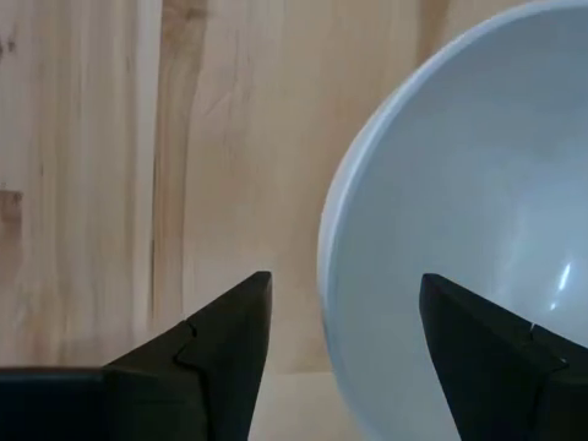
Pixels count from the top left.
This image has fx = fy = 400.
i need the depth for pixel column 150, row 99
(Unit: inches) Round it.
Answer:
6 in.
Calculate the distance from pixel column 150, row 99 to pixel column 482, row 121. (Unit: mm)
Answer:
126 mm.
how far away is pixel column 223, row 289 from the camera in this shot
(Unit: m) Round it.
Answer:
0.17 m.
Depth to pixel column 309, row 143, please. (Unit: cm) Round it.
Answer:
17 cm.
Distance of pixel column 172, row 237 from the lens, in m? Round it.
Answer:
0.16 m.
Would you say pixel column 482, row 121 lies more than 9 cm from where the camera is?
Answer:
Yes.
